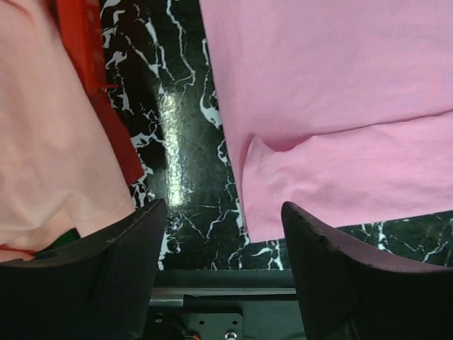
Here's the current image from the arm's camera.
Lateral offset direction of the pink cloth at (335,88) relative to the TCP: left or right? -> Right
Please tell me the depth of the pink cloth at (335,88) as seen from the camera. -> About 25.5 centimetres
